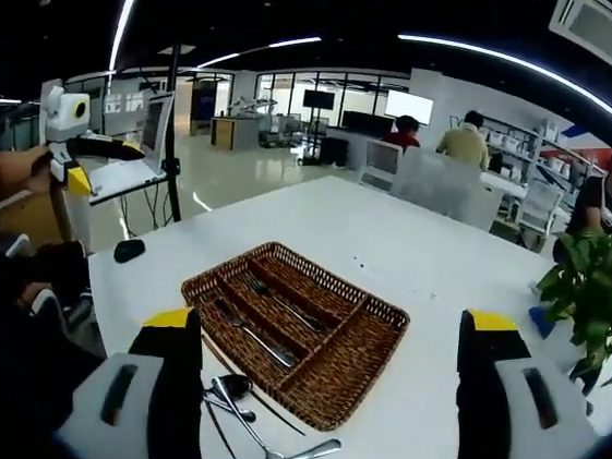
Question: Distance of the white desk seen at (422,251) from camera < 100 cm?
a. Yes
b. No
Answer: a.

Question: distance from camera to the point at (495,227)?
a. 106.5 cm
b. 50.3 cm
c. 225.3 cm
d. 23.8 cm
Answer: c.

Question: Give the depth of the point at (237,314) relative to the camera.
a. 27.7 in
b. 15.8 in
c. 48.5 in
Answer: b.

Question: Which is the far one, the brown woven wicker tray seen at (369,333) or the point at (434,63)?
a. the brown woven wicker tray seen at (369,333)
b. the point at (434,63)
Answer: b.

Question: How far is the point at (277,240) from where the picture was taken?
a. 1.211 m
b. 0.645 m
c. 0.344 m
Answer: b.

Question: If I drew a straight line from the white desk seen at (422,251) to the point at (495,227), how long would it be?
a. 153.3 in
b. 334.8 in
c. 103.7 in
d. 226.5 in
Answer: c.

